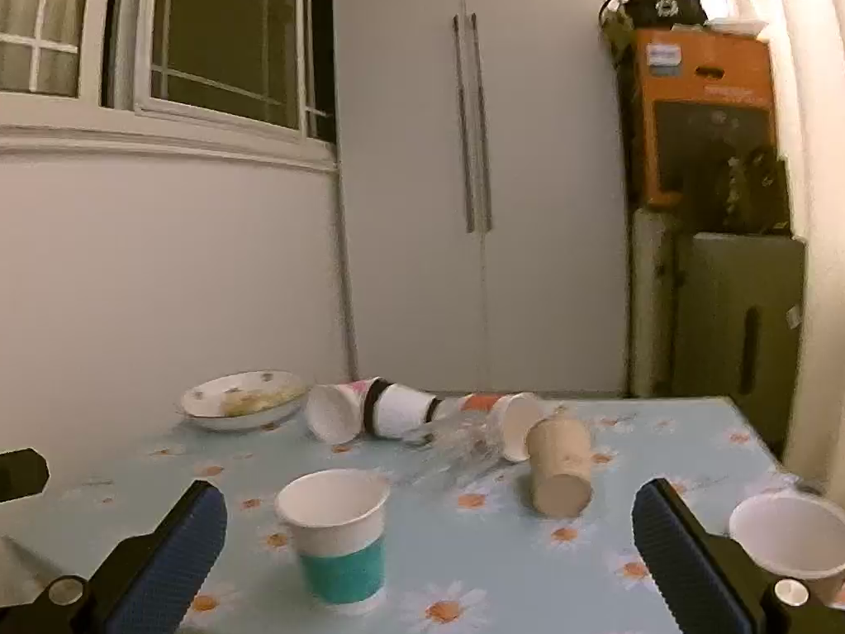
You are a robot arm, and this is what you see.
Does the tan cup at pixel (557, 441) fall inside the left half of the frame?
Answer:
no
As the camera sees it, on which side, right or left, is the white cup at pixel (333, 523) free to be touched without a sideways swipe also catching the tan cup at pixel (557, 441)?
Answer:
left
